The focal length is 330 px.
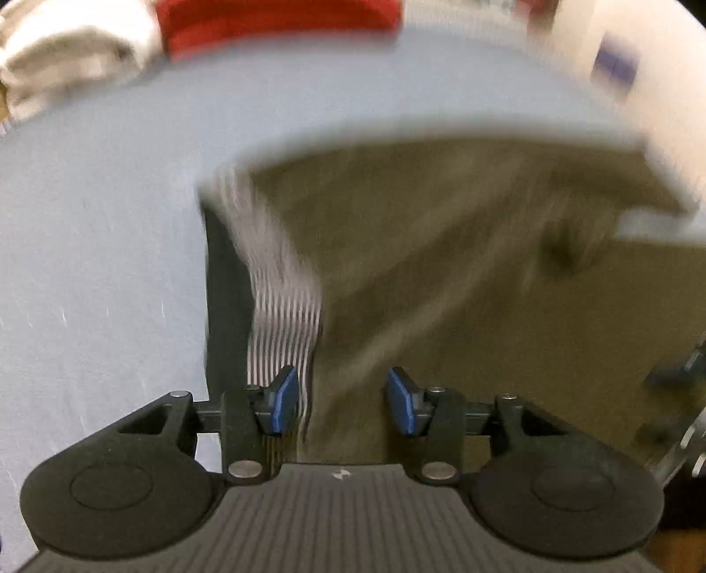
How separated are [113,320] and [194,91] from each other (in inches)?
18.49

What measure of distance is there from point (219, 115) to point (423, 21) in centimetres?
102.3

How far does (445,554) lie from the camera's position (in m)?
0.041

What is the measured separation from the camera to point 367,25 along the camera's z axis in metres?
0.633

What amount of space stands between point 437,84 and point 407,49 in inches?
9.48

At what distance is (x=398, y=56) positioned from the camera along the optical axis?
1.951 ft

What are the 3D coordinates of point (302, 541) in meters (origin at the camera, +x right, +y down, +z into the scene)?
(-0.008, 0.042, 0.045)

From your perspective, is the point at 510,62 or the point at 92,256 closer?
the point at 92,256

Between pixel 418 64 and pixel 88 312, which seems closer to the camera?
pixel 88 312

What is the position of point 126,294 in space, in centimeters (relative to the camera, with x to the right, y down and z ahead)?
(-20.2, -0.4, 24.9)

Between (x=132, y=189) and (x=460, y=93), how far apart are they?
562mm

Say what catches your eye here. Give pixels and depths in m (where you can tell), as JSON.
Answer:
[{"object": "pants", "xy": [441, 273]}, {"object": "pale blue sheet", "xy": [102, 247], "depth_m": 0.274}]

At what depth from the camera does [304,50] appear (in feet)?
1.918

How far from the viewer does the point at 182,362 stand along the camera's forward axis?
22.2cm

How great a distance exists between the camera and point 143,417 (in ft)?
0.268

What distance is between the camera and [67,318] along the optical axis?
229 millimetres

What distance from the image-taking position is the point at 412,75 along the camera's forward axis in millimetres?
528

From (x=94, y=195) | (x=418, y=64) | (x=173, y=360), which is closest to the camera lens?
(x=173, y=360)
